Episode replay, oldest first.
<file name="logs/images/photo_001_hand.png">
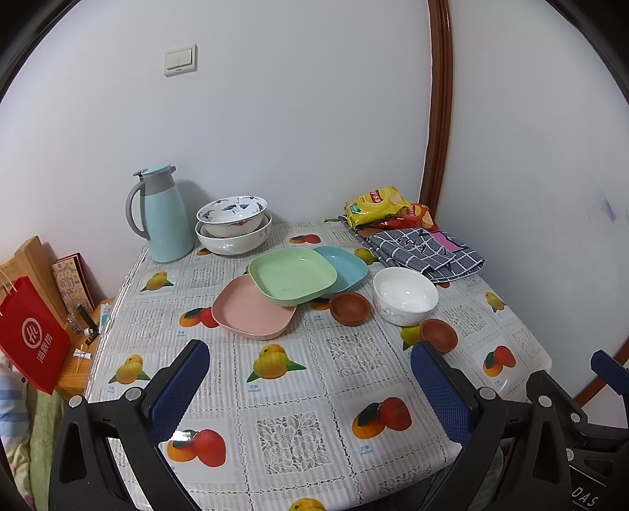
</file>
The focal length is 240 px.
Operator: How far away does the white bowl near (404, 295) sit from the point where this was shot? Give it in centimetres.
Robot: approximately 43.7 cm
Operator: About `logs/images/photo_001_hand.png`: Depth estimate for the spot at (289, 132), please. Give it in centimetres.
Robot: approximately 58.7 cm
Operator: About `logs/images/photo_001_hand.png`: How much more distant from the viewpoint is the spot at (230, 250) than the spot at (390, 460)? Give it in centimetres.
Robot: approximately 30.2 cm
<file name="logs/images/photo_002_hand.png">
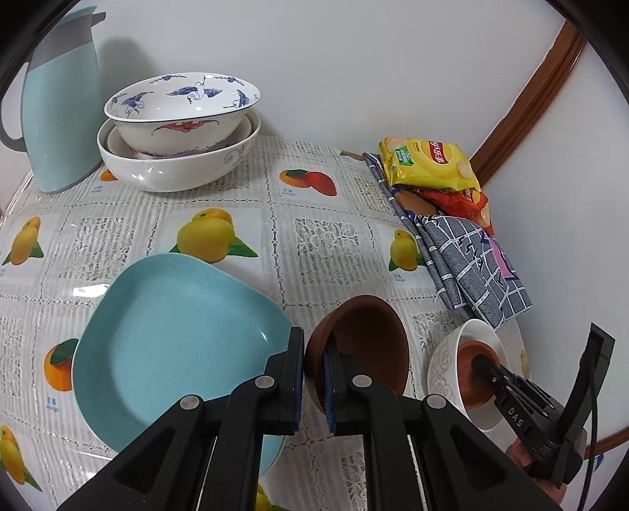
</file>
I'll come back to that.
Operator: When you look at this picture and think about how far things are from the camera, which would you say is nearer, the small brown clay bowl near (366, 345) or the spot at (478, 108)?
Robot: the small brown clay bowl near (366, 345)
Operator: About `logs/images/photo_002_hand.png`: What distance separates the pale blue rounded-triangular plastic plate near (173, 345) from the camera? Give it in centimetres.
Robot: approximately 14.3 cm
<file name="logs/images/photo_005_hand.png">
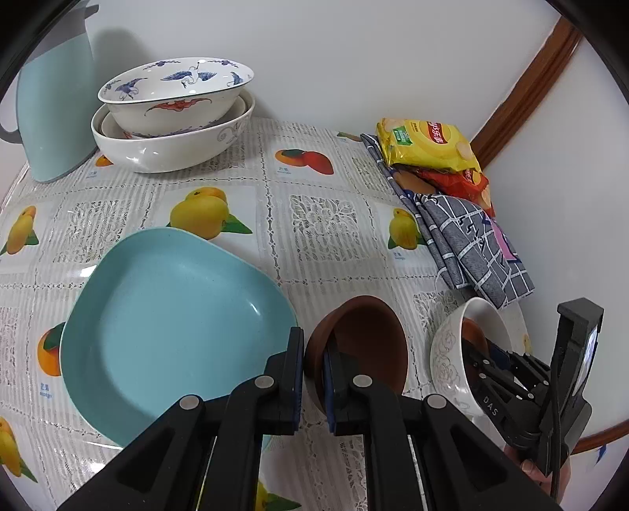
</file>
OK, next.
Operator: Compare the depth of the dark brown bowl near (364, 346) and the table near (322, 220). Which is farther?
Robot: the table
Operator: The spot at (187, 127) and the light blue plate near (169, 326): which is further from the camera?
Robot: the spot at (187, 127)
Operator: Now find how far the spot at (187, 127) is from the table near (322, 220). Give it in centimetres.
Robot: approximately 17.1 cm
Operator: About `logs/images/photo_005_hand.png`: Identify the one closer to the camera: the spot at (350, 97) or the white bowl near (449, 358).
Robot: the white bowl near (449, 358)
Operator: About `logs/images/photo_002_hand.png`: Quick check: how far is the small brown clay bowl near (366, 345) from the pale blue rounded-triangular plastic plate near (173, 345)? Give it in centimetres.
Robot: approximately 12.8 cm
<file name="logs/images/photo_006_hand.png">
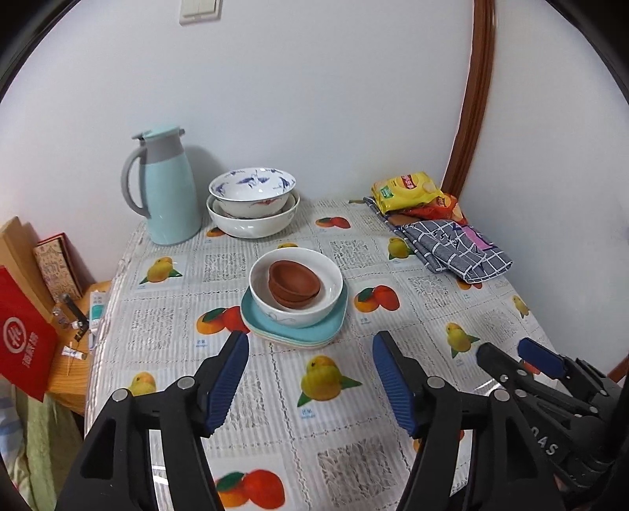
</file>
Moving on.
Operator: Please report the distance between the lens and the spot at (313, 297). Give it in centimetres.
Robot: approximately 31.7 cm
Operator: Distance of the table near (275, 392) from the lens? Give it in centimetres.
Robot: approximately 26.8 cm
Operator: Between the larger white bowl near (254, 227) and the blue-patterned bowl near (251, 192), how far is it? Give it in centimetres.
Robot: approximately 15.9 cm
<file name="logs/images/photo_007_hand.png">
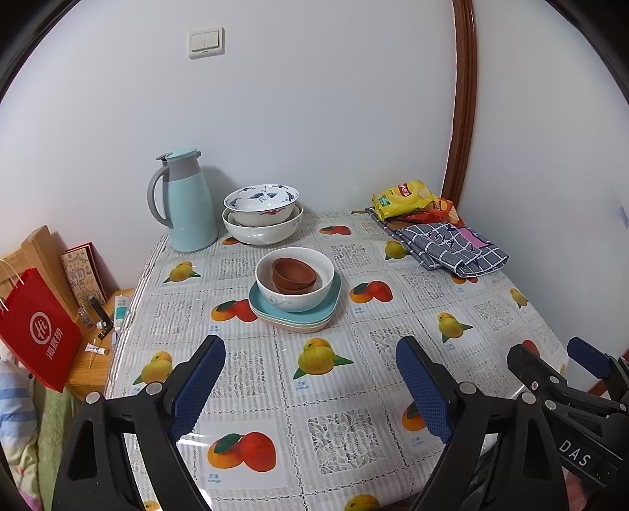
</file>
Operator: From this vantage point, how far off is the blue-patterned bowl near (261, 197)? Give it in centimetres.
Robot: approximately 61.7 cm
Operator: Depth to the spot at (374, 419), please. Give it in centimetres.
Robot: approximately 25.7 cm
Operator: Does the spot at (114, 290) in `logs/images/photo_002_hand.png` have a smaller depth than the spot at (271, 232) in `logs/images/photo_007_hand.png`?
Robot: yes
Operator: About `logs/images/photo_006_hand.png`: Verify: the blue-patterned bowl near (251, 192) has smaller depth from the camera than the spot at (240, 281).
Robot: no
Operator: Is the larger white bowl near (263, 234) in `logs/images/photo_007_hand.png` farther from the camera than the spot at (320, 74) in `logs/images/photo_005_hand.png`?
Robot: yes
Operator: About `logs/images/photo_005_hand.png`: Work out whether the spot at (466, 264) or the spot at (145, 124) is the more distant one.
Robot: the spot at (466, 264)
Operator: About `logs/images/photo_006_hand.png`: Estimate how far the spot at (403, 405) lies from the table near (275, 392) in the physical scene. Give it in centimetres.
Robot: approximately 23.0 cm
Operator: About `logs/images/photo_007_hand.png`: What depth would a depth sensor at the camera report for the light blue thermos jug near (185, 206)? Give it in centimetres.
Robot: approximately 47.0 cm
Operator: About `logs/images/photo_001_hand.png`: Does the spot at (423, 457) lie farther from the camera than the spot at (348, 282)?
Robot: no
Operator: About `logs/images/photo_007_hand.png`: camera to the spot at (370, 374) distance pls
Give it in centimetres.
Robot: approximately 31.0 cm
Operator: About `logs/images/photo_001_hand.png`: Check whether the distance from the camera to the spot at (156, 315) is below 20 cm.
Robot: no
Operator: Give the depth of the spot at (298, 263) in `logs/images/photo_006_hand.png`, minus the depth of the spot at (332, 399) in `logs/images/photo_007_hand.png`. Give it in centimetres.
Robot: 6.8 cm
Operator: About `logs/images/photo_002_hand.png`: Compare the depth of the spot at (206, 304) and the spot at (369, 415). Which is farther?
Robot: the spot at (206, 304)
